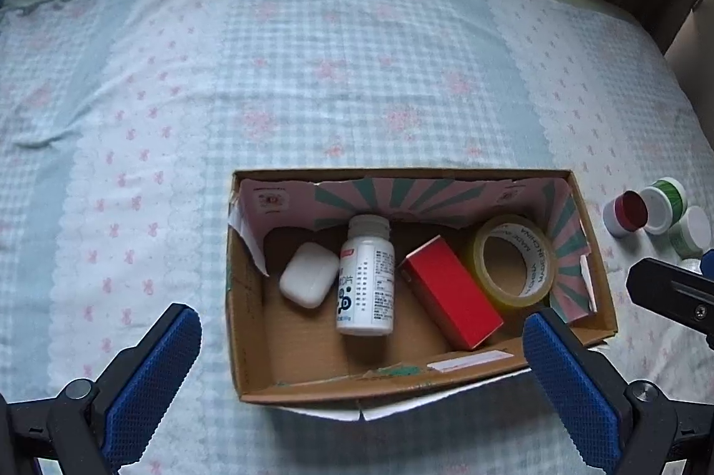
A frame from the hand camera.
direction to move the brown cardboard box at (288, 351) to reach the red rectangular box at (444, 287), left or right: right
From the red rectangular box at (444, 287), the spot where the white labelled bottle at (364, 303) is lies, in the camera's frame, 0.069 m to the left, 0.008 m down and 0.023 m back.
